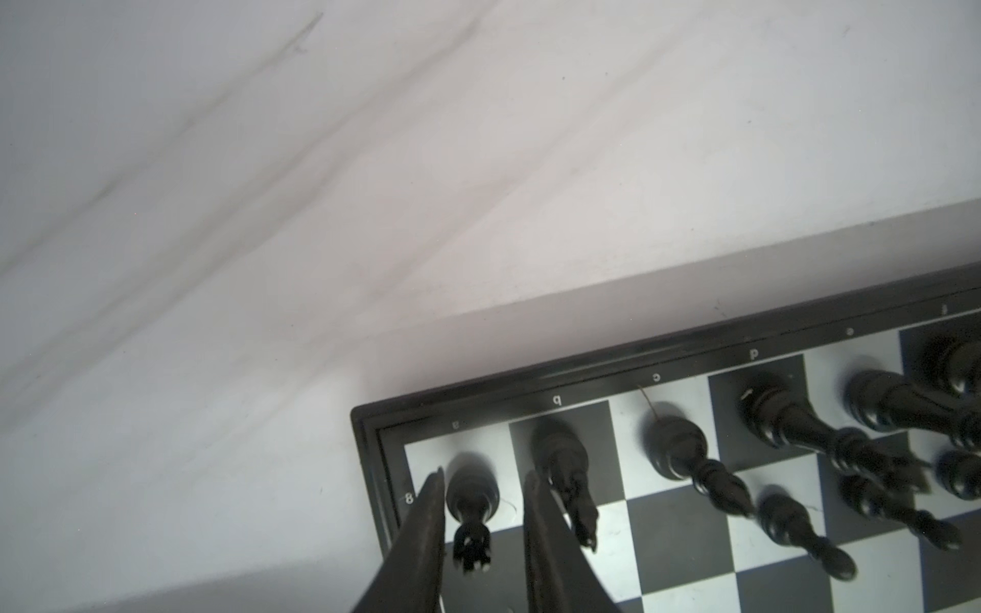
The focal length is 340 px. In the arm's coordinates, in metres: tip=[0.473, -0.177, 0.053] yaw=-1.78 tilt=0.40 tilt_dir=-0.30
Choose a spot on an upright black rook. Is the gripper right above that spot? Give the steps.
Upright black rook: at (473, 496)
Spot straight below the gripper: (479, 451)
Error right in the picture ≈ -0.002 m
Error up in the picture ≈ -0.009 m
Picture right, in the arm's axes = (cos(yaw), sin(yaw)) = (cos(-1.78), sin(-1.78)) = (-0.208, -0.978)
Picture up, in the arm's axes = (-sin(yaw), cos(yaw)) = (0.978, -0.208)
Move = error right × picture right + error up × picture up = -0.002 × (-0.208, -0.978) + (-0.009) × (0.978, -0.208) = (-0.008, 0.004) m
Target = tip + move = (0.473, -0.177) + (-0.008, 0.004) = (0.465, -0.173) m
Distance to move = √((-0.008)² + 0.004²) = 0.009 m
Lined up (within 0.02 m)? 0.009 < 0.02, so yes
